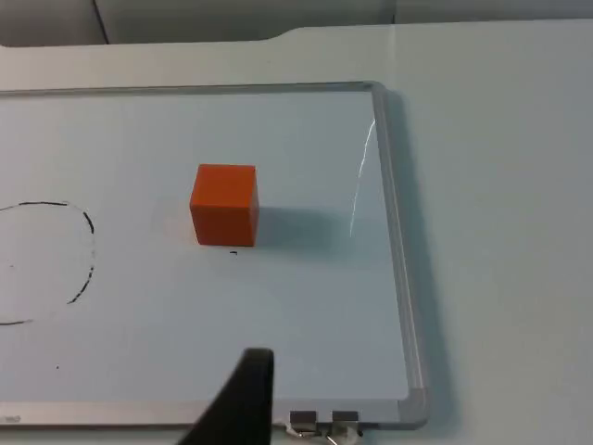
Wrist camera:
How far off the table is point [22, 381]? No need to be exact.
0 mm
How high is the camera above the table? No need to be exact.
378 mm
